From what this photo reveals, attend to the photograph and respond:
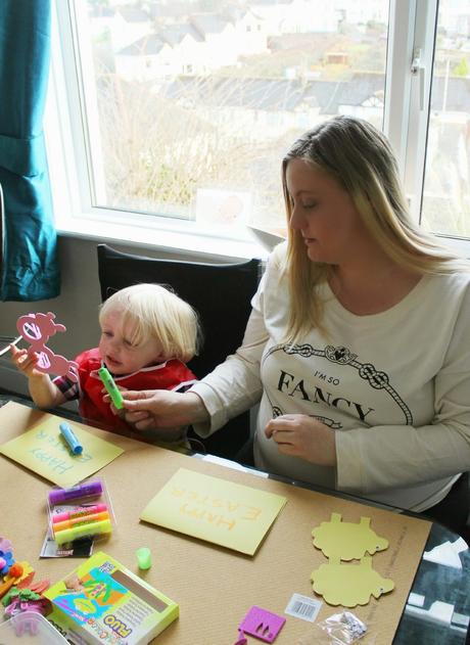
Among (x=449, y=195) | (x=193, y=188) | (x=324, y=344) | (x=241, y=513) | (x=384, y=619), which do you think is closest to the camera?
(x=384, y=619)

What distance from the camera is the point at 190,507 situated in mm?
1056

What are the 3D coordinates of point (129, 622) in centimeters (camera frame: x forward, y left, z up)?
(85, 14, -39)

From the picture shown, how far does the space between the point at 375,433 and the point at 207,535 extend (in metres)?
0.38

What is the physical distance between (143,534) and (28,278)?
151 cm

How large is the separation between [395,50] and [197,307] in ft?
3.01

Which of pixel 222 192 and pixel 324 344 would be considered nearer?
pixel 324 344

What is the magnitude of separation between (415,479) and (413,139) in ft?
3.63

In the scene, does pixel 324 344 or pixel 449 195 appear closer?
pixel 324 344

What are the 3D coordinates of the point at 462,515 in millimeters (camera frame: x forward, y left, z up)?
(1341, -466, -396)

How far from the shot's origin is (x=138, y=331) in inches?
56.8

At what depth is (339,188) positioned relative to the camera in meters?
1.22

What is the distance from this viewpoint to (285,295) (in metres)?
1.43

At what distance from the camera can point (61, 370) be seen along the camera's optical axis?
1.36 meters

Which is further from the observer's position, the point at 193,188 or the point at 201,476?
the point at 193,188

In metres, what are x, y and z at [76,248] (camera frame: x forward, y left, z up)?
(2.41, 0.59, 0.27)

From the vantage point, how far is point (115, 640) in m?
0.82

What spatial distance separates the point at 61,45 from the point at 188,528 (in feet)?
6.54

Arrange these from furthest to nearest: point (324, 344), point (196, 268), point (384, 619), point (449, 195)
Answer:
point (449, 195) → point (196, 268) → point (324, 344) → point (384, 619)

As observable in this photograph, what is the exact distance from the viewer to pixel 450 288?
1.22 metres

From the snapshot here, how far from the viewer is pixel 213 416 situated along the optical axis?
1399mm

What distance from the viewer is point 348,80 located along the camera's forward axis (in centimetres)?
196

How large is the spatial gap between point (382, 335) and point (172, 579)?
0.60 meters
